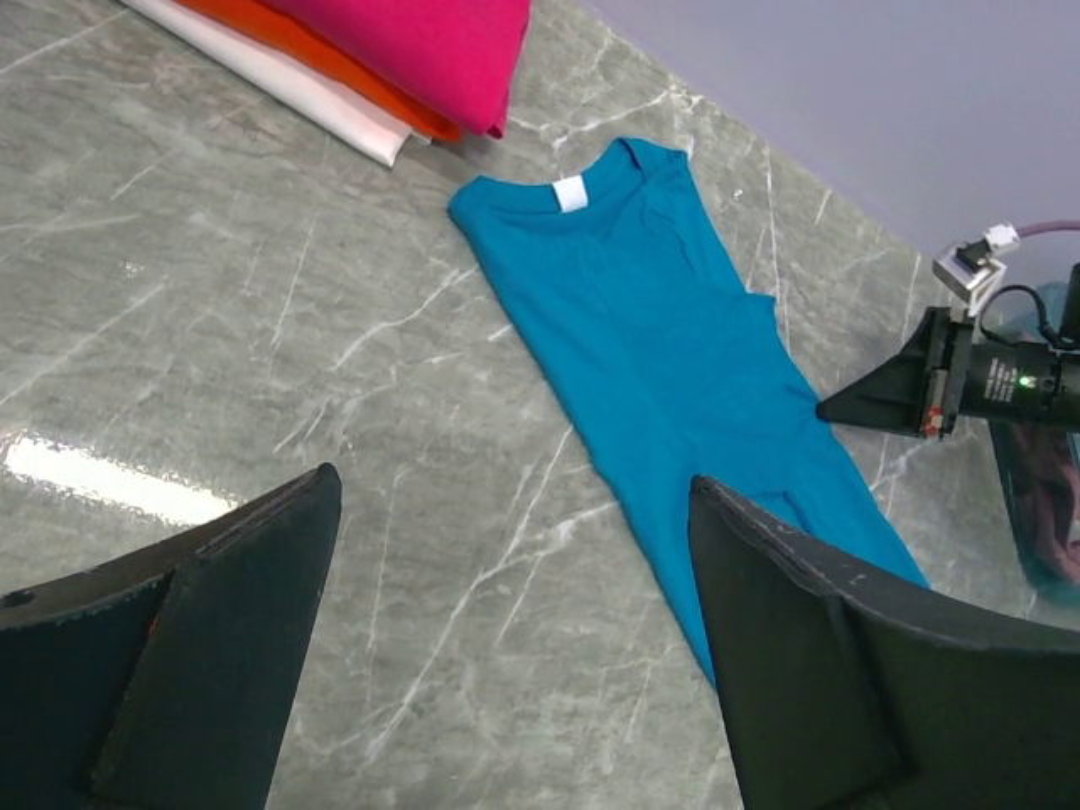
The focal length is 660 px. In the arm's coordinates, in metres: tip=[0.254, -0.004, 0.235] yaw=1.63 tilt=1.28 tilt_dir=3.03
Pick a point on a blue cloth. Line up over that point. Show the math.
Blue cloth: at (672, 375)
Spot straight below the gripper: (304, 576)
Gap right in the image ≈ 0.240 m
Gap up in the image ≈ 0.160 m
Image right, in the arm's axes = (cos(yaw), sin(yaw)) = (cos(1.63), sin(1.63)) = (-0.059, 0.998)
Image up, in the arm's axes = (-sin(yaw), cos(yaw)) = (-0.998, -0.059)
Move = gap right · image right + gap up · image up = 0.240 · (-0.059, 0.998) + 0.160 · (-0.998, -0.059) = (-0.174, 0.230) m
Goal = tip + move = (0.254, -0.004) + (-0.174, 0.230) = (0.080, 0.226) m
Distance to move = √((-0.174)² + 0.230²) = 0.288 m
Already lined up (within 0.02 m)? 0.288 ≥ 0.02, so no
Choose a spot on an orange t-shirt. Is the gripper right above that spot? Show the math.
Orange t-shirt: at (392, 100)
Spot straight below the gripper: (304, 576)
Gap right in the image ≈ 0.008 m
Gap up in the image ≈ 0.284 m
Image right, in the arm's axes = (cos(yaw), sin(yaw)) = (cos(1.63), sin(1.63)) = (-0.059, 0.998)
Image up, in the arm's axes = (-sin(yaw), cos(yaw)) = (-0.998, -0.059)
Move = gap right · image right + gap up · image up = 0.008 · (-0.059, 0.998) + 0.284 · (-0.998, -0.059) = (-0.284, -0.009) m
Goal = tip + move = (0.254, -0.004) + (-0.284, -0.009) = (-0.030, -0.013) m
Distance to move = √((-0.284)² + (-0.009)²) = 0.284 m
Lined up (within 0.02 m)? 0.284 ≥ 0.02, so no
